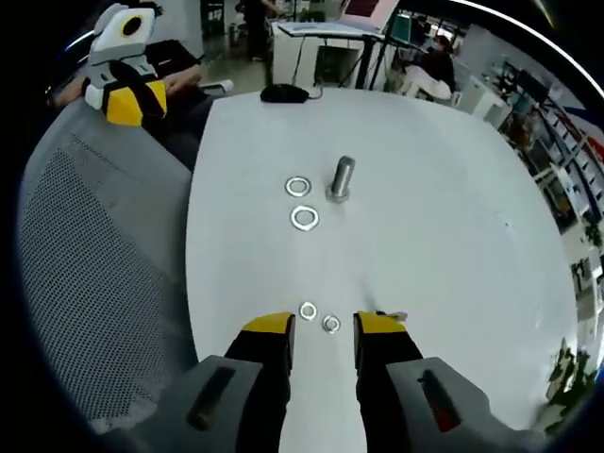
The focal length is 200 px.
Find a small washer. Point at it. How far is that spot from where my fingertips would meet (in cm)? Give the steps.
Where the fingertips would meet: at (331, 307), depth: about 12.8 cm
Small washer: at (298, 193), depth: about 27.2 cm
Forward = object depth - fingertip depth = 27.2 - 12.8 = 14.4 cm
Right of the fingertips: about -3.4 cm
Down from the fingertips: about -9.9 cm
Straight-line distance = sqrt(forward^2 + right^2 + down^2) = sqrt(14.4^2 + (-3.4)^2 + (-9.9)^2) = 17.8 cm
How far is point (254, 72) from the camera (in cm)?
228.9
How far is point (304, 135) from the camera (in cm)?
33.6
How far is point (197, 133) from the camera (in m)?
0.641
